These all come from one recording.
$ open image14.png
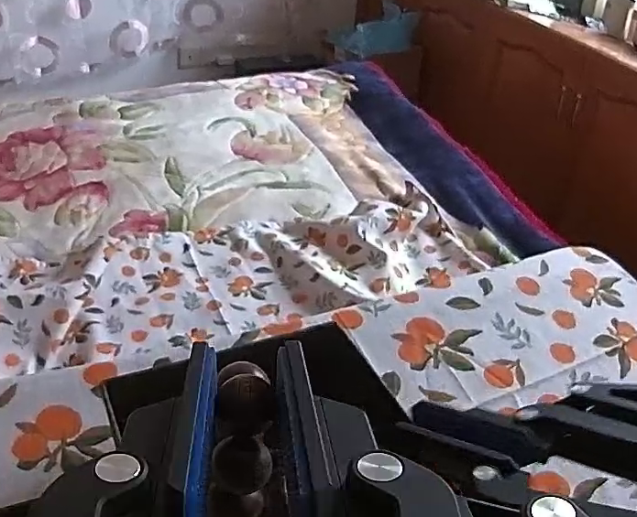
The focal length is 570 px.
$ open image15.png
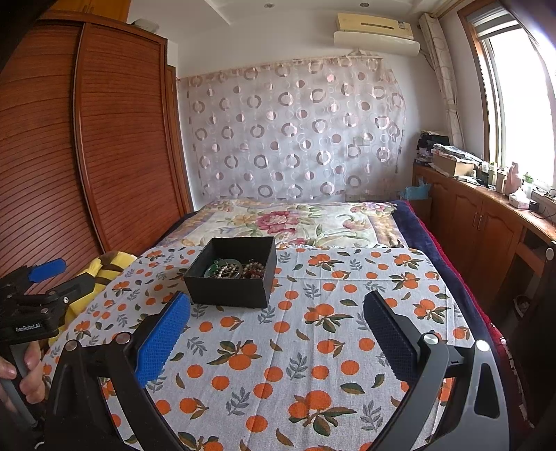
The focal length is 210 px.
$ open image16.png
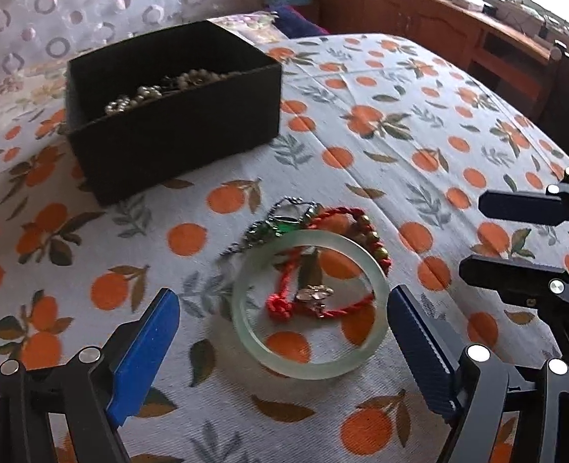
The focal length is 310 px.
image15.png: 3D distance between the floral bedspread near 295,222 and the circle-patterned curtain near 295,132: 117 centimeters
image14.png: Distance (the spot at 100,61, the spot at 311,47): 83 centimeters
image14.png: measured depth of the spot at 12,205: 87 centimeters
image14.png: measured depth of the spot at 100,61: 184 centimeters
